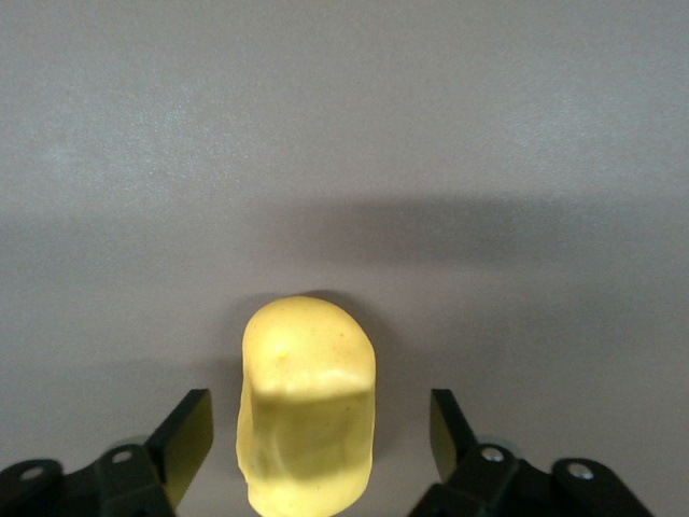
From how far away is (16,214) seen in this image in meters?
0.17

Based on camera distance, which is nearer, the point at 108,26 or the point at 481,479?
the point at 481,479

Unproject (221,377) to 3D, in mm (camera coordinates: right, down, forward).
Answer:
(-57, 52, 188)

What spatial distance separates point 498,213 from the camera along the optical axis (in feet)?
0.60

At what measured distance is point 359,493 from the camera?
16.9 cm

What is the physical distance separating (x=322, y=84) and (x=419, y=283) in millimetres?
94

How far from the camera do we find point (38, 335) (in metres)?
0.18

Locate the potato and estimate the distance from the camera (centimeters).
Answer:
(308, 409), 15.3 centimeters

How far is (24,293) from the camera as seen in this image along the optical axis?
0.585 ft

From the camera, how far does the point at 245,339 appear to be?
0.541 feet

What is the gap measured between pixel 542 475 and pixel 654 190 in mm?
144

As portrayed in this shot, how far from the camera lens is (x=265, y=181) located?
0.17 meters

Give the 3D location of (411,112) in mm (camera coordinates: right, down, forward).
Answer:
(27, -63, 173)

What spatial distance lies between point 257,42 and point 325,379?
0.443ft

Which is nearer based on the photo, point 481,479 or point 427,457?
point 481,479

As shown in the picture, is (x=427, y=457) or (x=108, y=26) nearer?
(x=108, y=26)

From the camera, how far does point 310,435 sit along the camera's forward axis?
0.15 metres

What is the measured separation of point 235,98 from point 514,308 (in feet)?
0.50
